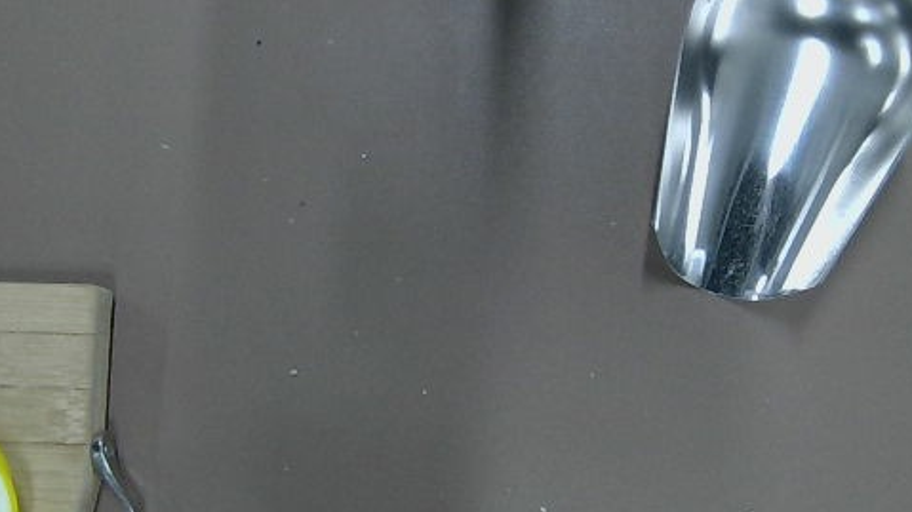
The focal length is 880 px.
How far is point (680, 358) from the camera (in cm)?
36.5
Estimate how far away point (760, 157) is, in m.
0.348
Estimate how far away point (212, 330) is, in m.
0.374
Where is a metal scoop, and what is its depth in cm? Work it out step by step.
Location: (819, 29)
Edges: (689, 22), (905, 143)
Size in the image = √((905 - 689)² + (143 - 22)²) = 248 px
Real size ≈ 9.5 cm
Distance from the camera = focal length × real size / size in the image = 880 × 9.5 / 248 = 33.7 cm
